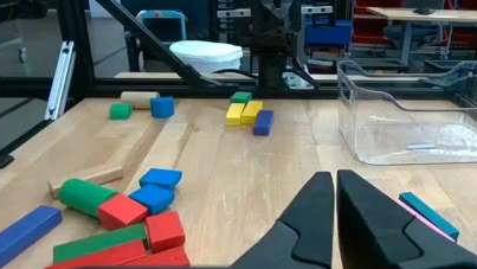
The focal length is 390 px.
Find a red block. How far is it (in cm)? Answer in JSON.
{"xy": [165, 229], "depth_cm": 34.9}
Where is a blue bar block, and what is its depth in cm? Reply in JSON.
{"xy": [17, 237], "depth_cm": 34.0}
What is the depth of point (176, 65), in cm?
73.3
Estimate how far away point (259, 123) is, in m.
0.61
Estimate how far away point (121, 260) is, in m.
0.32
